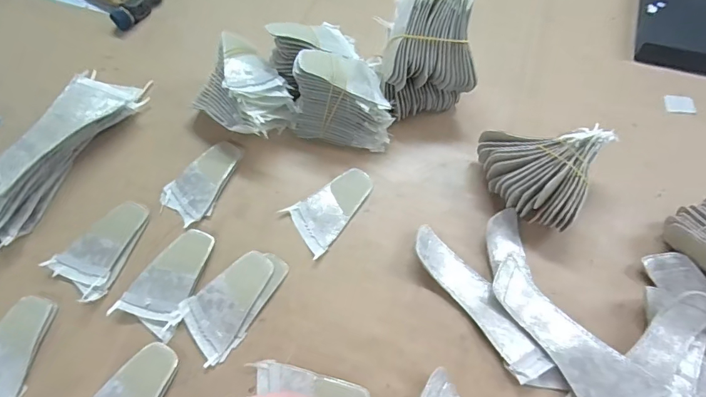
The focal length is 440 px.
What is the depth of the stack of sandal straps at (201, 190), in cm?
47.2
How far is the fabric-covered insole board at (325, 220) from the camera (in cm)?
45.2
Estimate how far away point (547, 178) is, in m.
0.404
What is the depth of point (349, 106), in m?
0.432
